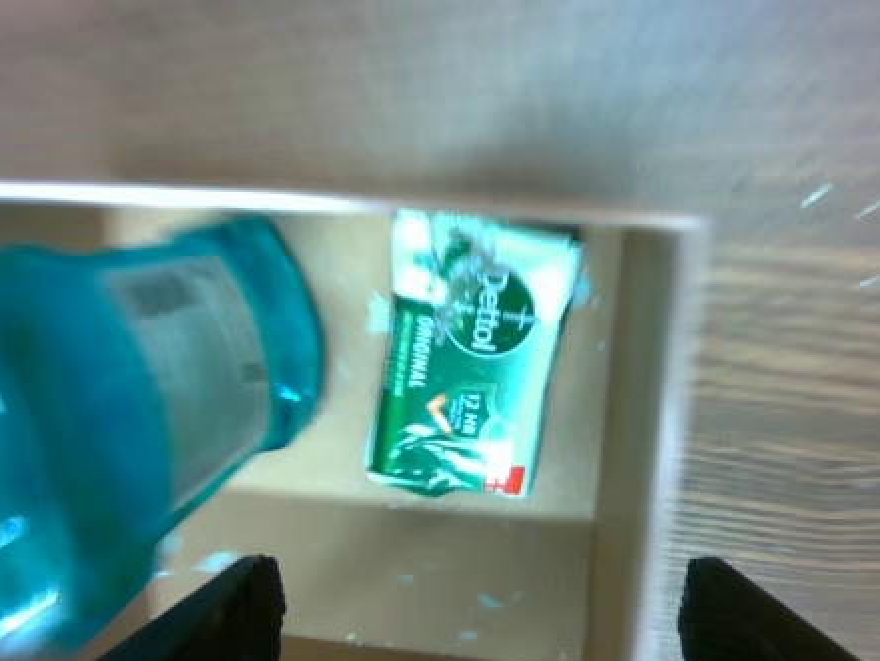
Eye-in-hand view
Prompt: Would you say the bottle at (92, 376) is less than 20 cm from the gripper's fingertips? Reply YES or NO.
Response: YES

